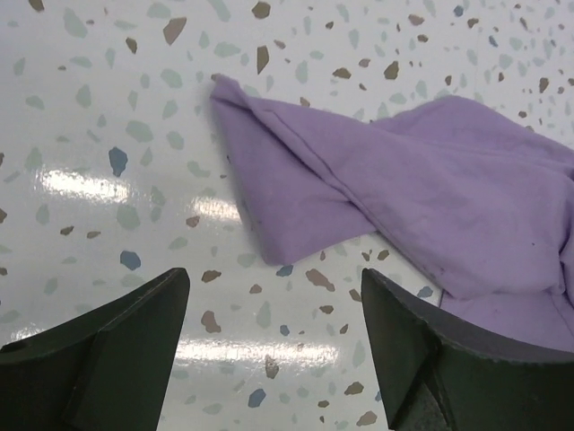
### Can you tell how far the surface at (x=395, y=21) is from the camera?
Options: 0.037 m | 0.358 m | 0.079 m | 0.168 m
0.358 m

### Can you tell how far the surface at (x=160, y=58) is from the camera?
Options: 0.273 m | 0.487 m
0.273 m

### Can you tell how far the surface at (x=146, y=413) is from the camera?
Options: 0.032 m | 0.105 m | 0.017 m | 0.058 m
0.105 m

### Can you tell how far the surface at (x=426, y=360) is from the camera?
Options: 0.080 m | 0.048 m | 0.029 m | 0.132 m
0.080 m

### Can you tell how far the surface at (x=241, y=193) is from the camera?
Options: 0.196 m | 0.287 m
0.287 m

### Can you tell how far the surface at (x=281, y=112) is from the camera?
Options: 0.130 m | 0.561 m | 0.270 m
0.270 m

